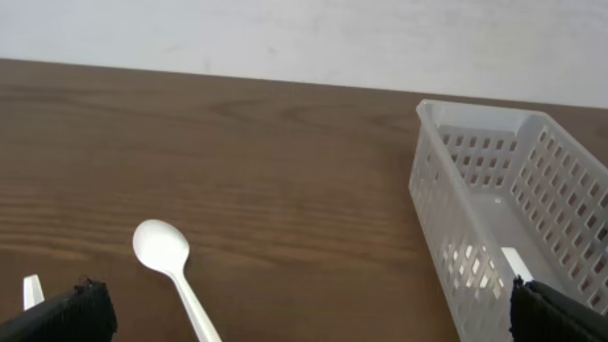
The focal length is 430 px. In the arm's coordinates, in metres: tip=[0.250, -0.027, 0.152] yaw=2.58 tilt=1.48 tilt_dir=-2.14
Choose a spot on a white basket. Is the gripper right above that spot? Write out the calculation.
White basket: pixel (541, 219)
Going straight down, the gripper lands: below the image
Error right in the image ≈ 0.224 m
Error up in the image ≈ 0.227 m
Image right, in the arm's axes = (cos(yaw), sin(yaw)) = (cos(2.58), sin(2.58)) = (-0.846, 0.533)
Image up, in the arm's axes = (-sin(yaw), cos(yaw)) = (-0.533, -0.846)
Move = error right × image right + error up × image up = 0.224 × (-0.846, 0.533) + 0.227 × (-0.533, -0.846) = (-0.310, -0.073) m
Target = tip + move = (0.250, -0.027) + (-0.310, -0.073) = (-0.060, -0.100) m
Length of the move = √((-0.310)² + (-0.073)²) = 0.318 m
Lined up (within 0.02 m)? 0.318 ≥ 0.02, so no
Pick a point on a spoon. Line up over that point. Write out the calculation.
Spoon: pixel (184, 291)
Going straight down, the gripper lands: below the image
Error right in the image ≈ -0.064 m
Error up in the image ≈ 0.136 m
Image right, in the arm's axes = (cos(yaw), sin(yaw)) = (cos(2.58), sin(2.58)) = (-0.846, 0.533)
Image up, in the arm's axes = (-sin(yaw), cos(yaw)) = (-0.533, -0.846)
Move = error right × image right + error up × image up = -0.064 × (-0.846, 0.533) + 0.136 × (-0.533, -0.846) = (-0.018, -0.149) m
Target = tip + move = (0.250, -0.027) + (-0.018, -0.149) = (0.232, -0.176) m
Length of the move = √((-0.018)² + (-0.149)²) = 0.150 m
Lined up to begin with (within 0.02 m)? 0.150 ≥ 0.02, so no
